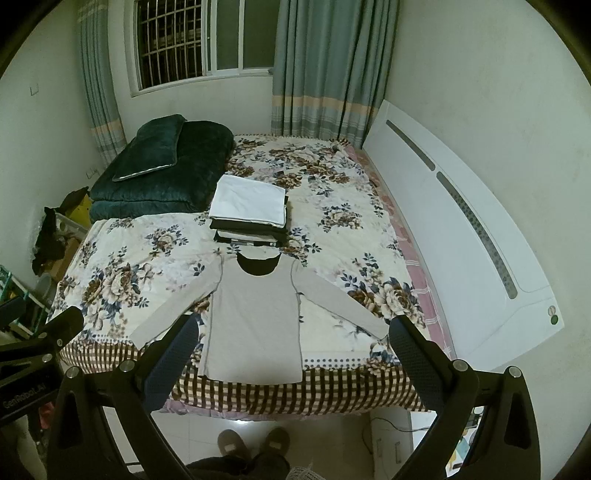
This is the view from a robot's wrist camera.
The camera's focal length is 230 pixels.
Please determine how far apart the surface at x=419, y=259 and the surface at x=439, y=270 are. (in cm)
Looks like 12.9 centimetres.
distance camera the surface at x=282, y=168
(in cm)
It's 139.6 centimetres away.
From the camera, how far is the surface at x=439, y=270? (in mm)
Its depth is about 962 millimetres.
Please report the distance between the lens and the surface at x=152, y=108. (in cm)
It's 151.2 centimetres away.
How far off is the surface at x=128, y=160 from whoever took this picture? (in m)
Somewhere near 1.023 metres.
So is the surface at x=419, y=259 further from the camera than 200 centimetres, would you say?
nope
